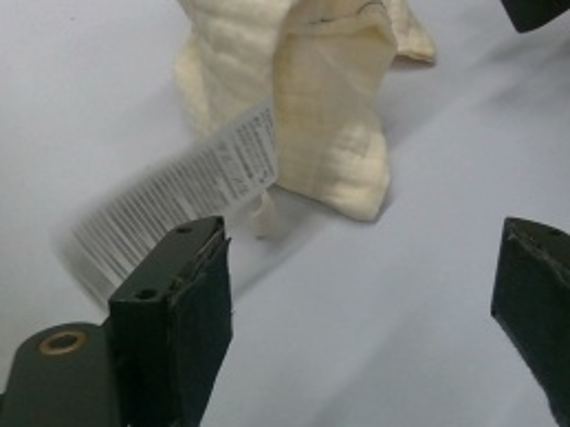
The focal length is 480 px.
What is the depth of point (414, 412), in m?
0.150
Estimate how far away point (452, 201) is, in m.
0.202
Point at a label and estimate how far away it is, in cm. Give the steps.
Location: (223, 172)
Endpoints: (75, 273), (274, 132)
Apparent span = √((274 − 75)² + (273 − 132)²) = 244 px
Physical span ≈ 7.8 cm
Depth = focal length × physical span ÷ apparent span = 480 × 7.8 ÷ 244 = 15.3 cm
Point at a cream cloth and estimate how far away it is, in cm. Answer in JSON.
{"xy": [302, 51], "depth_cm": 19.0}
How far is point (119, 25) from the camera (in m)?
0.304
